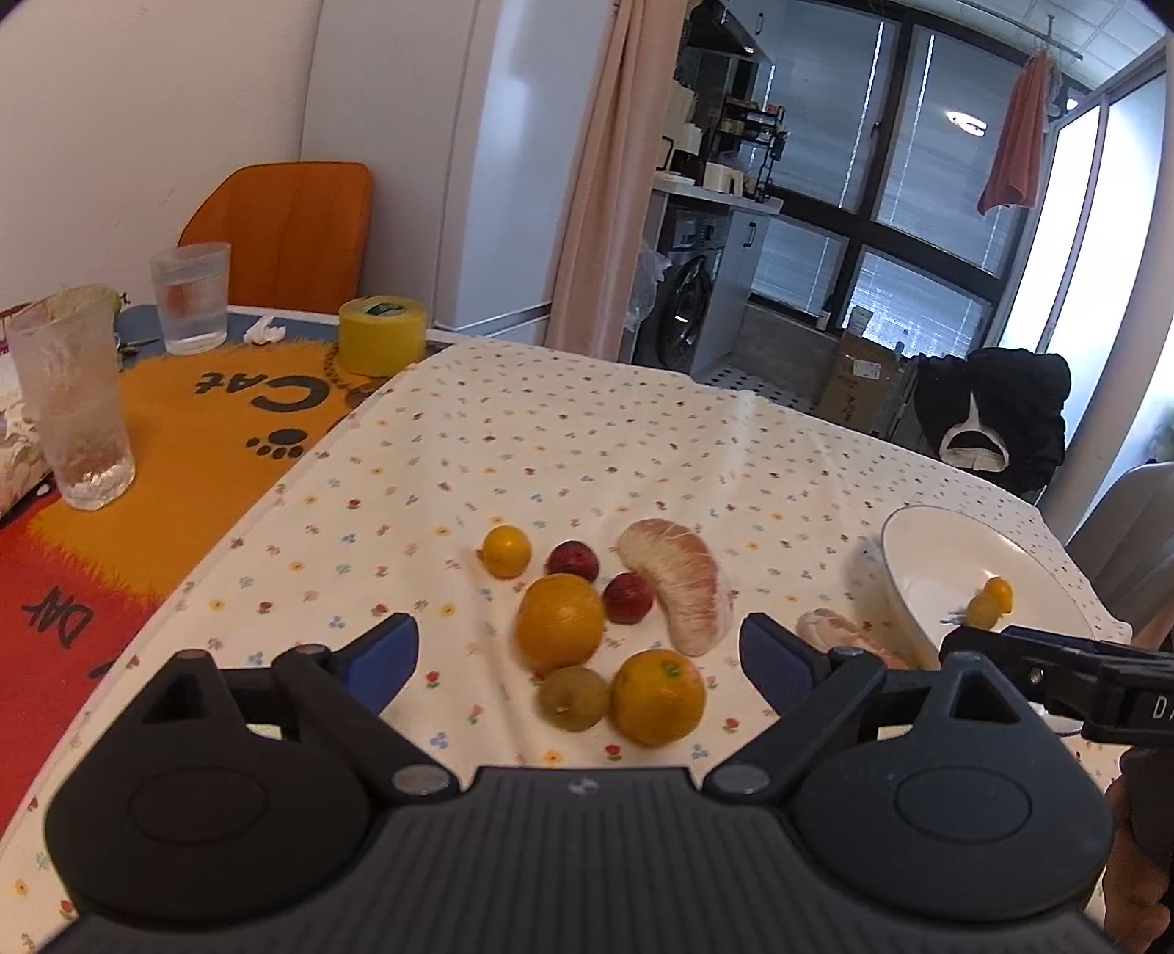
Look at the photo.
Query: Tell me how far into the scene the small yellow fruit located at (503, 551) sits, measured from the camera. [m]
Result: I'd say 0.266 meters.
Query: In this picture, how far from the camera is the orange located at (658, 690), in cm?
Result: About 20.1 centimeters.
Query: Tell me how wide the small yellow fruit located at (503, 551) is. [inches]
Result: The small yellow fruit located at (503, 551): about 1.0 inches.
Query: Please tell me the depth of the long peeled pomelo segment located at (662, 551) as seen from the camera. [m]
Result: Somewhere near 0.292 meters.
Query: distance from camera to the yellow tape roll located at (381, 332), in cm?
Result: Approximately 41.6 centimeters.
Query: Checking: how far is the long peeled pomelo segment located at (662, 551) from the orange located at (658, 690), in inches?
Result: 4.0 inches or so.
